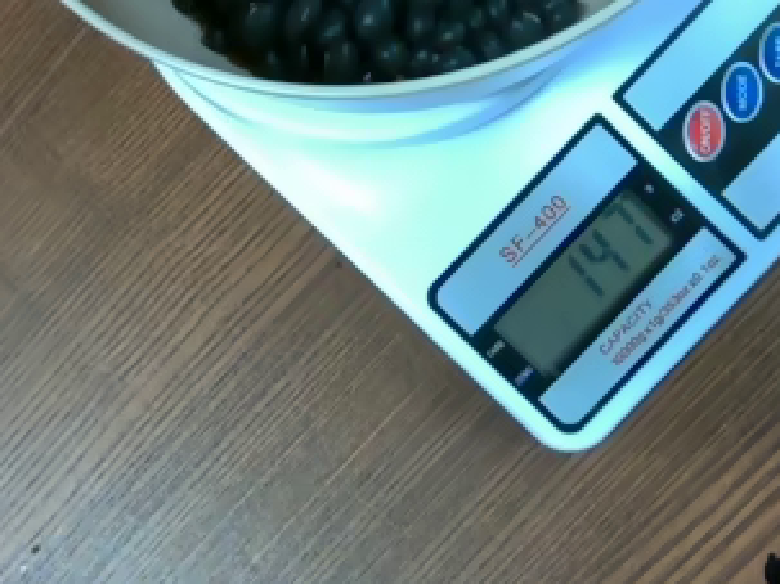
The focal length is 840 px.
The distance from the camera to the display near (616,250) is 0.223 m.
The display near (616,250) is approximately 0.022 m in width.
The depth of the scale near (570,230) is 0.222 m.
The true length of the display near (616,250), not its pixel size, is 0.051 m.
